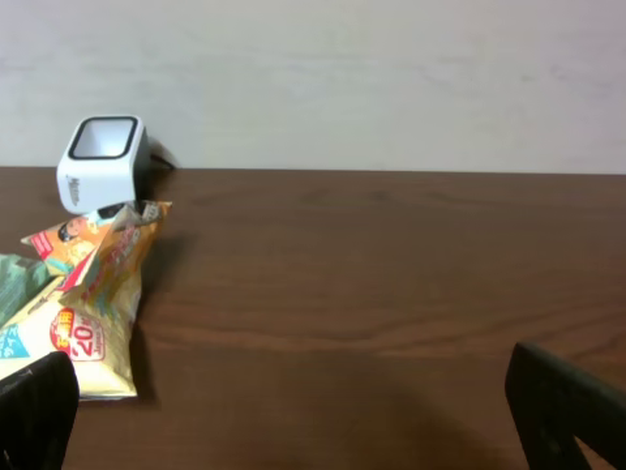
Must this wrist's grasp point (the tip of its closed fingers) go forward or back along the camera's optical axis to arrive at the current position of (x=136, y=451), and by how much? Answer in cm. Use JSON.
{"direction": "forward", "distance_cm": 15.0}

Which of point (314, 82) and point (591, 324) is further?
point (314, 82)

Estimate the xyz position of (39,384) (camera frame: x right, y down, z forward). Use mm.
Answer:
(-52, 28, 77)

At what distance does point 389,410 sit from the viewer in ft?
0.911

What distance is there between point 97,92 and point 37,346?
16.63 inches

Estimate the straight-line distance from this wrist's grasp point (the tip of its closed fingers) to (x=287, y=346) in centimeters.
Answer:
23.3

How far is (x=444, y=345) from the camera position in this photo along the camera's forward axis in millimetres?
329

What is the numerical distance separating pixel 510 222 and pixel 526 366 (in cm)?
44.5

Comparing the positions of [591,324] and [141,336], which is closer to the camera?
[141,336]

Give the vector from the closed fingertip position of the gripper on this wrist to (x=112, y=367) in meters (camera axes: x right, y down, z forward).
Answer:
(-0.115, 0.046, 0.154)

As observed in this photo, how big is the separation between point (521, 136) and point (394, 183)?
18.9 cm

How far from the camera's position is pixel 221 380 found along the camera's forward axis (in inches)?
11.48

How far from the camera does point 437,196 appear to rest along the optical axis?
0.549 m

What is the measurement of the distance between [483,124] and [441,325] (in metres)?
0.351

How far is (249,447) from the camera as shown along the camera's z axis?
25.1 centimetres

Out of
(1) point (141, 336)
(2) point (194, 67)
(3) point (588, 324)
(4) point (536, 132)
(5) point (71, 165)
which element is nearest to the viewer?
(1) point (141, 336)

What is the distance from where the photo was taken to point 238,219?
19.03 inches

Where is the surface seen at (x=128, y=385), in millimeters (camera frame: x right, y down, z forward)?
(-113, 92, 250)

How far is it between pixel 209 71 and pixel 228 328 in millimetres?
360

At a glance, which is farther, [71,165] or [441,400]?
[71,165]

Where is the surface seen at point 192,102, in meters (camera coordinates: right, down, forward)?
(-0.164, -0.179, 0.561)

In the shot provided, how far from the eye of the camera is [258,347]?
319 mm

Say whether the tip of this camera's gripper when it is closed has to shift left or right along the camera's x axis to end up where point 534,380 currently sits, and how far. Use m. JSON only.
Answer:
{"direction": "right", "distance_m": 0.052}

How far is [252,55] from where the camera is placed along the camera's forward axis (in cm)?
53.3

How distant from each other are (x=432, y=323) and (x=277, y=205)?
24.4cm

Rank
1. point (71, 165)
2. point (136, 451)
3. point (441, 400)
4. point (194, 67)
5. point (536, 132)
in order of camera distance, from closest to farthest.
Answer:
point (136, 451)
point (441, 400)
point (71, 165)
point (194, 67)
point (536, 132)

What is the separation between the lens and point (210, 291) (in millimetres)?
373
